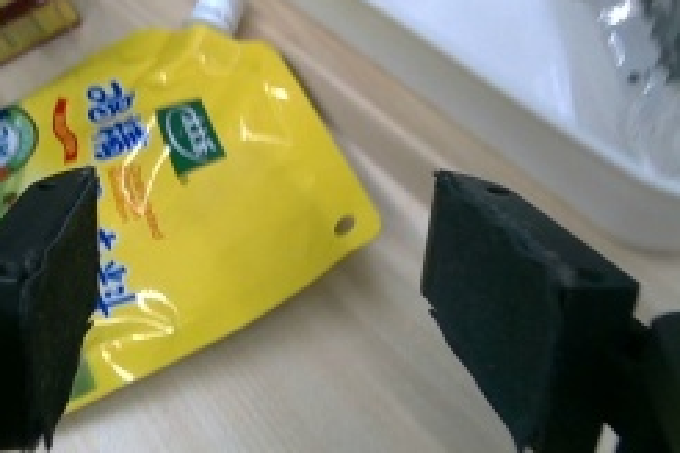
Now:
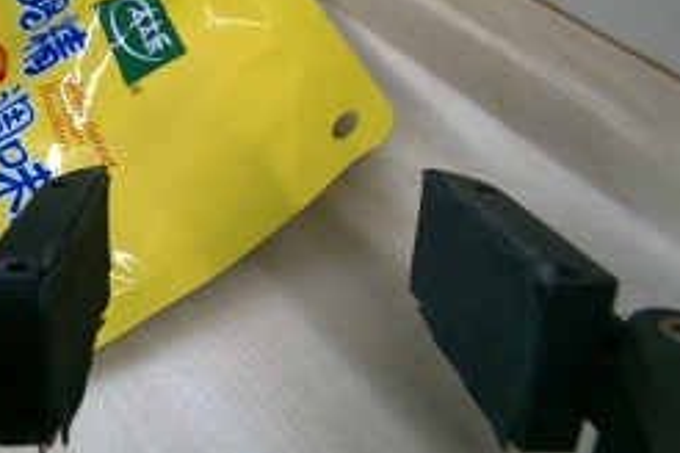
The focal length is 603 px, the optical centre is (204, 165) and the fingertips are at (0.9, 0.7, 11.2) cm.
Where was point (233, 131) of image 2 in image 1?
[258, 221]
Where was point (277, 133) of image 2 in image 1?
[292, 226]
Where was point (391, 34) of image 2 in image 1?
[380, 159]
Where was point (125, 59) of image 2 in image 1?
[177, 157]
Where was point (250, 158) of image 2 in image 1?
[270, 242]
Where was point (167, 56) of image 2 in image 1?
[210, 158]
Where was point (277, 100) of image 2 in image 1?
[294, 201]
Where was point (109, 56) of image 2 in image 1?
[165, 153]
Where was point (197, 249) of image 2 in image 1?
[224, 307]
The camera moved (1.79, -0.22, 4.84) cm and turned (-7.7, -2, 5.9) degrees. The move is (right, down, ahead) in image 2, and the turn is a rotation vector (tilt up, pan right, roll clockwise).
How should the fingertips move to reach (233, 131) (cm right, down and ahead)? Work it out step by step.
Same point in image 1: (258, 221)
Lens distortion: small
Without the rotation = (258, 221) rotated by (7.7, 2, -5.9) degrees = (280, 133)
Shift in x = 280 − 233 = 47 px
Pixels from centre = 280 − 204 = 76 px
Depth = (focal length × move right − pixels from centre × move ahead) / shift = (603 × 1.79 − 76 × 4.84) / 47 = (1079.37 − 367.84) / 47 = 711.53 / 47 = 15.1 cm
Right of the camera = (x − centre x) × depth / focal length = (233 − 204) × 15.1 / 603 = 0.7 cm
Down from the camera = (y − centre y) × depth / focal length = (131 − 165) × 15.1 / 603 = -0.9 cm
Offset = (right, down, depth) − fingertips = (0.7, -0.9, 15.1) − (0.9, 0.7, 11.2) = (-0.2, -1.6, 3.9) cm
Between the fingers? no
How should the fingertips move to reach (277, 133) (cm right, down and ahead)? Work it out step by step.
Same point in image 1: (292, 226)
Lens distortion: small
Without the rotation = (292, 226) rotated by (7.7, 2, -5.9) degrees = (315, 135)
Shift in x = 315 − 277 = 38 px
Pixels from centre = 315 − 204 = 111 px
Depth = (focal length × move right − pixels from centre × move ahead) / shift = (603 × 1.79 − 111 × 4.84) / 38 = (1079.37 − 537.24) / 38 = 542.13 / 38 = 14.3 cm
Right of the camera = (x − centre x) × depth / focal length = (277 − 204) × 14.3 / 603 = 1.7 cm
Down from the camera = (y − centre y) × depth / focal length = (133 − 165) × 14.3 / 603 = -0.8 cm
Offset = (right, down, depth) − fingertips = (1.7, -0.8, 14.3) − (0.9, 0.7, 11.2) = (0.8, -1.5, 3.1) cm
Between the fingers? no
